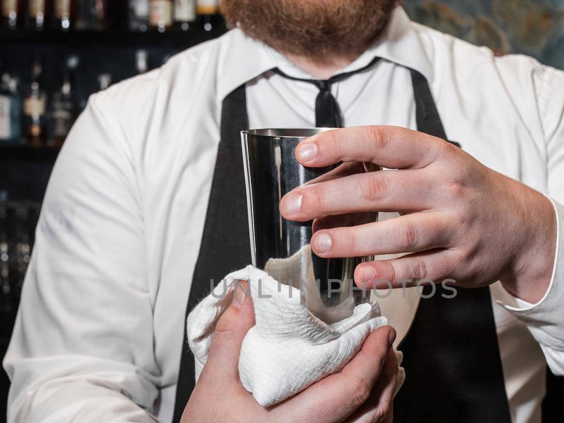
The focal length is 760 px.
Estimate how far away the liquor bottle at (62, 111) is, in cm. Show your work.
Edges: (65, 69), (65, 138)
Physical size ≈ 26.2 cm
Size in the image = 138 − 69 = 69 px
Distance from the camera = focal length × physical size / size in the image = 760 × 26.2 / 69 = 288.6 cm
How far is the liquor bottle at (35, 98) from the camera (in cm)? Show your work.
Edges: (37, 61), (31, 144)
Physical size ≈ 31.9 cm
Size in the image = √((37 − 31)² + (144 − 61)²) = 83 px
Distance from the camera = focal length × physical size / size in the image = 760 × 31.9 / 83 = 292.1 cm
